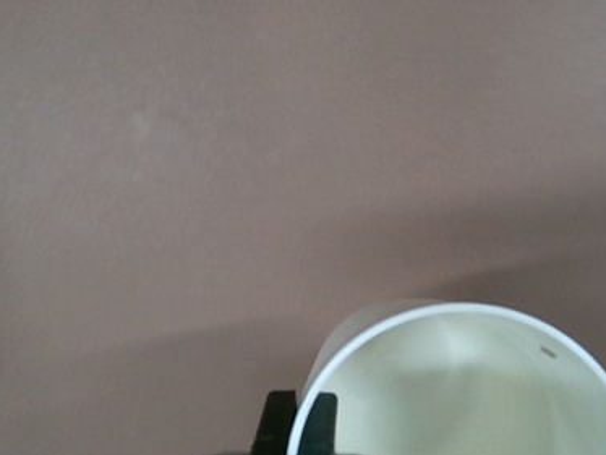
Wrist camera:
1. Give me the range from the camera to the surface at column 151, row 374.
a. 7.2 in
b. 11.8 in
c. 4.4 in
b
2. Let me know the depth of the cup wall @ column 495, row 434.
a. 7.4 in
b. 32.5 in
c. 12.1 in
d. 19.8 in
a
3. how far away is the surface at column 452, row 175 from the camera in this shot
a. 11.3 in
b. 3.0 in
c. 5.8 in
a
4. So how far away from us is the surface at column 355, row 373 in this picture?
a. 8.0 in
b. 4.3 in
a
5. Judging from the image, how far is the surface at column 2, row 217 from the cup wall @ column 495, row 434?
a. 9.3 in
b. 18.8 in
a
